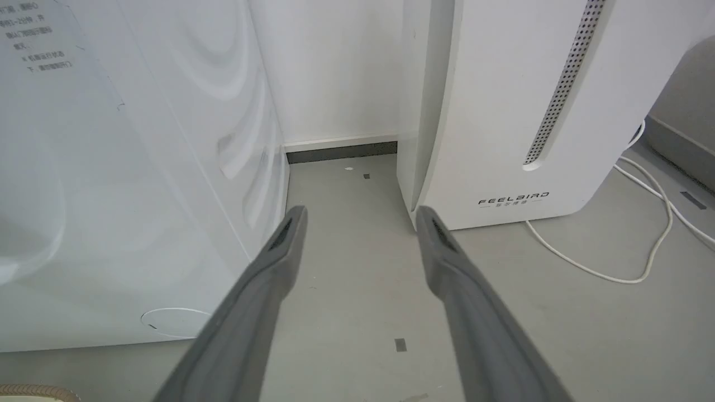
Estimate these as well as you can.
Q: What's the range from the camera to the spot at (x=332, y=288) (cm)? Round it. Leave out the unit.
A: 54
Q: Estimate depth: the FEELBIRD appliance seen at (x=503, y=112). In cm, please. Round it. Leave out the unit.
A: 39
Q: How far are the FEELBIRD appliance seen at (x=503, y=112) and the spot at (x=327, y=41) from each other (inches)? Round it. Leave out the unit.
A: 17
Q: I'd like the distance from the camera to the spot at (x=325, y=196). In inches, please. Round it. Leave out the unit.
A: 29
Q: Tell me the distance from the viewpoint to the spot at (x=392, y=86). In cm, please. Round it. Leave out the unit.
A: 71
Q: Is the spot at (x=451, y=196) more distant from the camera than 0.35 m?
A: yes
